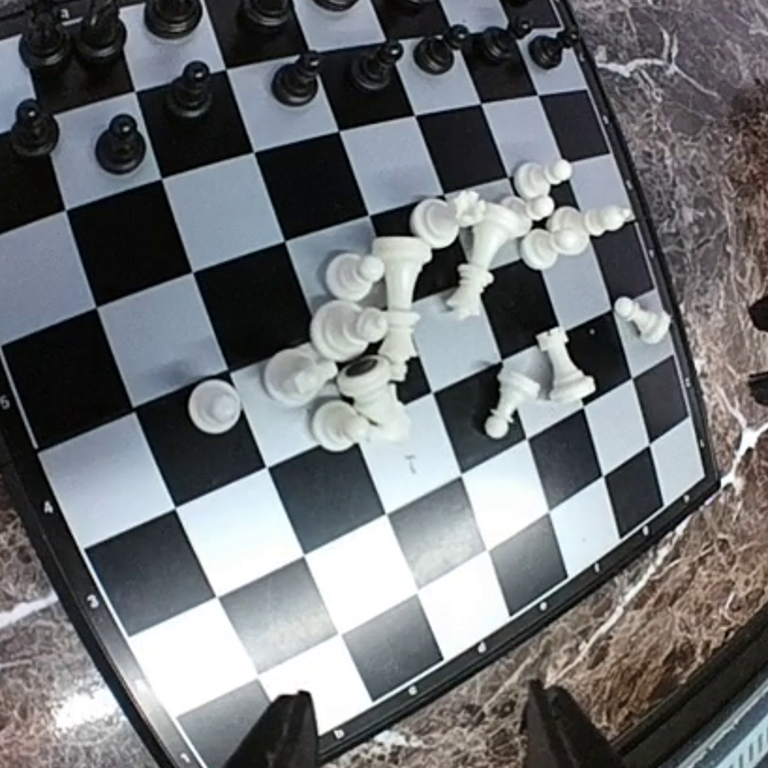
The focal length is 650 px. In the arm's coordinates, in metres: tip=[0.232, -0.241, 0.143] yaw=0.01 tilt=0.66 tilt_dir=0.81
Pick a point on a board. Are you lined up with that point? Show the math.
Board: pixel (241, 568)
Where the gripper would land, going straight down: (246, 565)
Error right in the image ≈ -0.002 m
Error up in the image ≈ -0.001 m
Image right, in the arm's axes = (cos(yaw), sin(yaw)) = (cos(0.01), sin(0.01)) = (1.000, 0.010)
Image up, in the arm's axes = (-sin(yaw), cos(yaw)) = (-0.010, 1.000)
Move = error right × image right + error up × image up = -0.002 × (1.000, 0.010) + (-0.001) × (-0.010, 1.000) = (-0.002, -0.001) m
Target = tip + move = (0.232, -0.241) + (-0.002, -0.001) = (0.230, -0.242) m
Distance to move = √((-0.002)² + (-0.001)²) = 0.002 m
Lined up (within 0.02 m)? 0.002 < 0.02, so yes
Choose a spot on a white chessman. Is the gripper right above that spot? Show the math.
White chessman: pixel (353, 273)
Where the gripper would land, going straight down: (246, 565)
Error right in the image ≈ 0.032 m
Error up in the image ≈ 0.091 m
Image right, in the arm's axes = (cos(yaw), sin(yaw)) = (cos(0.01), sin(0.01)) = (1.000, 0.010)
Image up, in the arm's axes = (-sin(yaw), cos(yaw)) = (-0.010, 1.000)
Move = error right × image right + error up × image up = 0.032 × (1.000, 0.010) + 0.091 × (-0.010, 1.000) = (0.031, 0.091) m
Target = tip + move = (0.232, -0.241) + (0.031, 0.091) = (0.263, -0.150) m
Distance to move = √(0.031² + 0.091²) = 0.096 m
Lined up (within 0.02 m)? 0.096 ≥ 0.02, so no
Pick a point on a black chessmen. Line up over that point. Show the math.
Black chessmen: pixel (173, 10)
Where the gripper would land, going straight down: (246, 565)
Error right in the image ≈ -0.031 m
Error up in the image ≈ 0.176 m
Image right, in the arm's axes = (cos(yaw), sin(yaw)) = (cos(0.01), sin(0.01)) = (1.000, 0.010)
Image up, in the arm's axes = (-sin(yaw), cos(yaw)) = (-0.010, 1.000)
Move = error right × image right + error up × image up = -0.031 × (1.000, 0.010) + 0.176 × (-0.010, 1.000) = (-0.033, 0.176) m
Target = tip + move = (0.232, -0.241) + (-0.033, 0.176) = (0.199, -0.065) m
Distance to move = √((-0.033)² + 0.176²) = 0.179 m
Lined up before the move (within 0.02 m)? 0.179 ≥ 0.02, so no
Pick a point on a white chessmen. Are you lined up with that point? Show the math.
White chessmen: pixel (521, 389)
Where the gripper would land, going straight down: (246, 565)
Error right in the image ≈ 0.105 m
Error up in the image ≈ 0.055 m
Image right, in the arm's axes = (cos(yaw), sin(yaw)) = (cos(0.01), sin(0.01)) = (1.000, 0.010)
Image up, in the arm's axes = (-sin(yaw), cos(yaw)) = (-0.010, 1.000)
Move = error right × image right + error up × image up = 0.105 × (1.000, 0.010) + 0.055 × (-0.010, 1.000) = (0.104, 0.056) m
Target = tip + move = (0.232, -0.241) + (0.104, 0.056) = (0.336, -0.185) m
Distance to move = √(0.104² + 0.056²) = 0.118 m
Lined up (within 0.02 m)? 0.118 ≥ 0.02, so no
